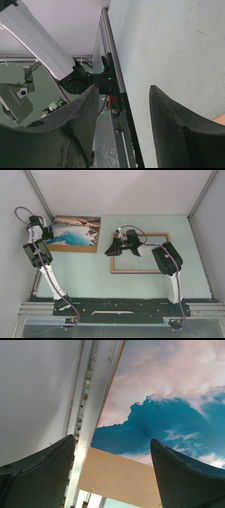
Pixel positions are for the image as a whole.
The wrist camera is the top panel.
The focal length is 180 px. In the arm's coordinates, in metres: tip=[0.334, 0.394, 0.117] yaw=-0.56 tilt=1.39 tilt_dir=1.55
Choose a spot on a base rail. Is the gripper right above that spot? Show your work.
Base rail: pixel (114, 92)
Going straight down, the gripper lands at: (219, 87)
Error right in the image ≈ -0.348 m
Error up in the image ≈ -0.014 m
Image right, in the arm's axes = (cos(yaw), sin(yaw)) = (cos(-0.56), sin(-0.56)) = (0.847, -0.531)
Image up, in the arm's axes = (-sin(yaw), cos(yaw)) = (0.531, 0.847)
Move = error right × image right + error up × image up = -0.348 × (0.847, -0.531) + (-0.014) × (0.531, 0.847) = (-0.302, 0.173) m
Goal = tip + move = (0.334, 0.394) + (-0.302, 0.173) = (0.032, 0.567) m
Length of the move = √((-0.302)² + 0.173²) = 0.348 m
Lined up (within 0.02 m)? 0.348 ≥ 0.02, so no
